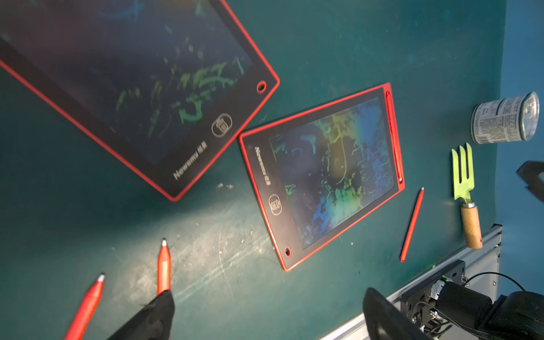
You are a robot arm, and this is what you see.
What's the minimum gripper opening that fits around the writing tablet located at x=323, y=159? approx. 146 millimeters
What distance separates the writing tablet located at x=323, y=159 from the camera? approx. 218 millimeters
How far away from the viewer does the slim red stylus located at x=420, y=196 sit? approx. 302 millimeters
